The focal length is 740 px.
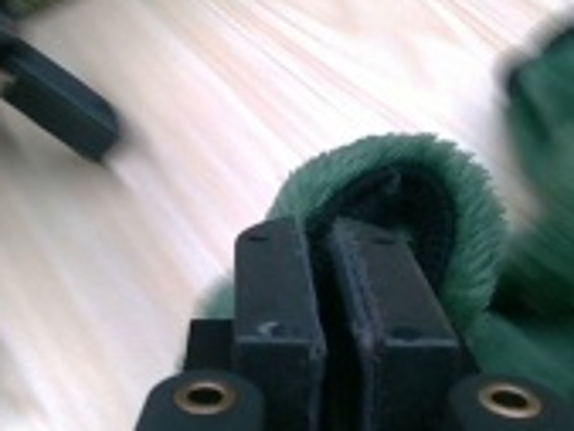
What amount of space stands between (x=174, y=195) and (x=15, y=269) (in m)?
0.05

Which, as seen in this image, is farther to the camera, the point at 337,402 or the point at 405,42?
the point at 405,42

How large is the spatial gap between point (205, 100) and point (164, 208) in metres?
0.05

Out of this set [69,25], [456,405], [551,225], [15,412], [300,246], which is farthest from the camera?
[69,25]

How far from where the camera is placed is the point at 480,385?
0.229 feet

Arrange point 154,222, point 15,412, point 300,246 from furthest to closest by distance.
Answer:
point 154,222 → point 15,412 → point 300,246

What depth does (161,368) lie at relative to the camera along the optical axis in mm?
195

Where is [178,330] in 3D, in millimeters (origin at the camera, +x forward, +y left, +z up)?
(200, 30, -32)

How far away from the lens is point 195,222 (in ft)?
0.73

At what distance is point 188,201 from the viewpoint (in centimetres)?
22.7

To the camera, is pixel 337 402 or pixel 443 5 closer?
pixel 337 402

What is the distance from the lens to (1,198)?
0.24 meters

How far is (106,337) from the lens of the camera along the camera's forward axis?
20.3 centimetres

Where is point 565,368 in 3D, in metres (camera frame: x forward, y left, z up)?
(0.152, -0.056, -0.031)

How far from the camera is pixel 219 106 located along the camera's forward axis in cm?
25.0

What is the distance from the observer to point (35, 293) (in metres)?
0.21

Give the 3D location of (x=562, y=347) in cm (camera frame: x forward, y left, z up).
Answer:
(15.5, -5.6, -2.7)

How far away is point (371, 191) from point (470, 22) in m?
0.17

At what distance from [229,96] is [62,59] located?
0.07m

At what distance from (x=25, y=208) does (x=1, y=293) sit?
0.03m

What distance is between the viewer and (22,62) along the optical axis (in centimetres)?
21.8

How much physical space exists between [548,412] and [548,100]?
141 mm

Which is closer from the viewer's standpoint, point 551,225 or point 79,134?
point 551,225
